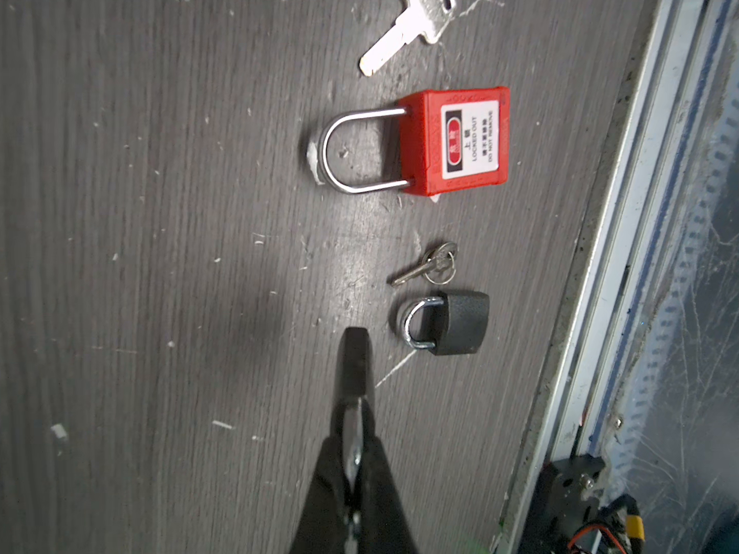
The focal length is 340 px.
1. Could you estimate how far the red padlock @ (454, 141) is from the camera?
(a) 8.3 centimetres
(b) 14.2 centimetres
b
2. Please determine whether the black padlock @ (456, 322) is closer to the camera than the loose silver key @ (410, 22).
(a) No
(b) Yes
a
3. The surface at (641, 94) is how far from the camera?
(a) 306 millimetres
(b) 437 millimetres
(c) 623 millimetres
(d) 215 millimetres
d
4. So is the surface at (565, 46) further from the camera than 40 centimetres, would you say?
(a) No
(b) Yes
a
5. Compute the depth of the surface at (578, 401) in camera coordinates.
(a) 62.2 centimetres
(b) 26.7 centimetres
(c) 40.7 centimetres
b
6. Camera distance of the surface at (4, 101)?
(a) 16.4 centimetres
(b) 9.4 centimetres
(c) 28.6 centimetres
b
